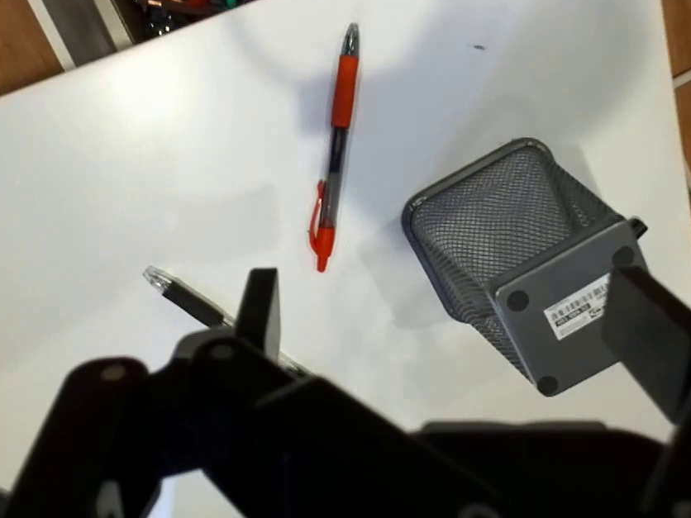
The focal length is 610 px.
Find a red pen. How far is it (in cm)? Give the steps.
Position in the image: (336, 146)
Opposite edges: (316, 269), (353, 23)
Apparent span = sqrt((353 - 316)^2 + (269 - 23)^2) = 249 px
Actual span ≈ 14.2 cm
Depth = focal length * actual span / apparent span = 610 * 14.2 / 249 = 34.8 cm
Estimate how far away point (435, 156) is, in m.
0.355
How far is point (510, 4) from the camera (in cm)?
33.2
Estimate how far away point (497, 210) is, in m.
0.358
